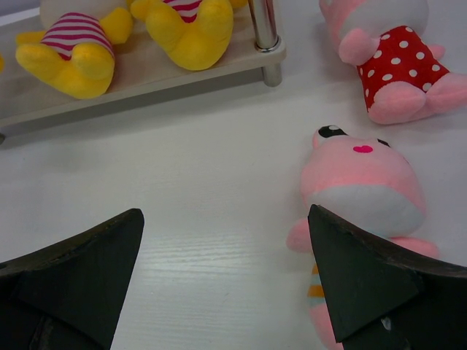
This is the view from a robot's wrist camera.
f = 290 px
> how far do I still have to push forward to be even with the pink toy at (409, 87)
15.0 cm.
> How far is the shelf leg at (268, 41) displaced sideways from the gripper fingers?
Right 4.3 cm.
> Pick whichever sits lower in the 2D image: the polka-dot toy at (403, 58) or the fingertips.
The fingertips.
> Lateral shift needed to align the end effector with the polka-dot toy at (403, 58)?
Right 17.2 cm.
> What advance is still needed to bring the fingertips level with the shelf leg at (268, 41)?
23.9 cm.
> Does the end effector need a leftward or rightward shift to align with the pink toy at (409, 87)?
Right.
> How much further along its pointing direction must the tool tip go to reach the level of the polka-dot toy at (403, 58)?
18.8 cm.
